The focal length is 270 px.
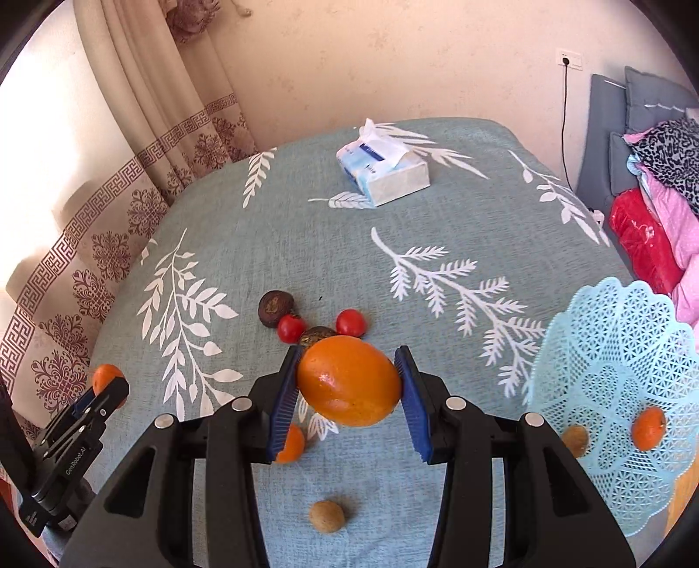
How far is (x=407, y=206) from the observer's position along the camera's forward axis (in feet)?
1.076

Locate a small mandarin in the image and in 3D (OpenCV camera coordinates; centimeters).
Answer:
(292, 445), at (-4.1, 12.1, 17.7)

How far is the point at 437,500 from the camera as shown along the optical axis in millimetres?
143

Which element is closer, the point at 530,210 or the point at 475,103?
the point at 530,210

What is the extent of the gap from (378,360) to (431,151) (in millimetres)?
414

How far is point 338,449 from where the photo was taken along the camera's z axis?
187 mm

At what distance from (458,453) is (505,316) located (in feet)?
0.664

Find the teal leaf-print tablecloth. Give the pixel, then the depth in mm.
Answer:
[305, 245], 331 mm

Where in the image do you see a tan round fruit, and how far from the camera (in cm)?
[327, 517], 13.6 cm

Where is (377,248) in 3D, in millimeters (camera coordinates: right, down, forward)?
(35, -43, 301)

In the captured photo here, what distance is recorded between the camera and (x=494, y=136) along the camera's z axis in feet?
1.261

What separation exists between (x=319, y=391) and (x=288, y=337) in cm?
15.3

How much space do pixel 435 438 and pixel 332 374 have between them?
0.045 metres

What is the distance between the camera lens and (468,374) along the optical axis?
0.649 ft

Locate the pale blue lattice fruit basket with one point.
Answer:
(612,350)

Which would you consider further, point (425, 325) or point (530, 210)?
point (530, 210)

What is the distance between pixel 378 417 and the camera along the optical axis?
0.321 ft

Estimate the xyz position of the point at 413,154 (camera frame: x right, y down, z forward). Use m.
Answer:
(0.093, -0.184, 0.333)

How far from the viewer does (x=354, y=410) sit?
0.310 feet

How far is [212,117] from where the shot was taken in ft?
2.708
